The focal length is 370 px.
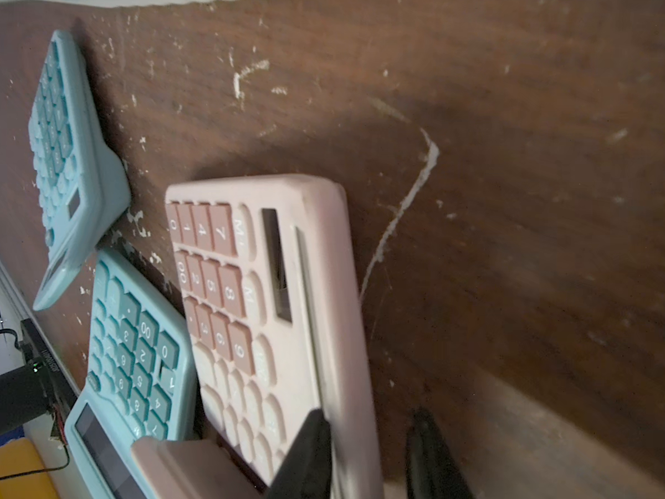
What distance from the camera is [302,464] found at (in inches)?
3.20

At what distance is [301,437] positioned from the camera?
9.0 centimetres

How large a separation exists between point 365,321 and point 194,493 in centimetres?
11.8

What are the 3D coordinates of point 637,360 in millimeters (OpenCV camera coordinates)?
(68, 23, 79)

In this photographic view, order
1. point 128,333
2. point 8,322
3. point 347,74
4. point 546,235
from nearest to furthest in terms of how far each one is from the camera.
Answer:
point 546,235 < point 347,74 < point 128,333 < point 8,322

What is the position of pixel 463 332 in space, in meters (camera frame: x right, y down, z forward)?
(0.039, 0.022, 0.107)

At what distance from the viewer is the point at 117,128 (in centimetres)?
23.4

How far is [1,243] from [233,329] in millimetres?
630

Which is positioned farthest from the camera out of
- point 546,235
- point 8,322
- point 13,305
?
point 8,322

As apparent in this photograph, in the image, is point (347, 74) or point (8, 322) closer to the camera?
point (347, 74)

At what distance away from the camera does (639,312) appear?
0.251 ft

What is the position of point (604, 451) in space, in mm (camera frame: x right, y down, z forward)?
(67, 46, 89)

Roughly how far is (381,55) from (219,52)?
0.08 m

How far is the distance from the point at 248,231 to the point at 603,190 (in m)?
0.10

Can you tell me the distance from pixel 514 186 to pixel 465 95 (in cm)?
2.5

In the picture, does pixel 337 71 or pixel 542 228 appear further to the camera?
pixel 337 71

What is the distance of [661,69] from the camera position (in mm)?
64

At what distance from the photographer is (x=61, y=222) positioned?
26.4 cm

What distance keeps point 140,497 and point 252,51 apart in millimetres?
259

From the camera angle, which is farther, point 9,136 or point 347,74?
point 9,136

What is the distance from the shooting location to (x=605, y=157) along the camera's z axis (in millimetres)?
73

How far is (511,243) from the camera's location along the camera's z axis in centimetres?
9.2

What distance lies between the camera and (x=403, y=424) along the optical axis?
0.13 meters
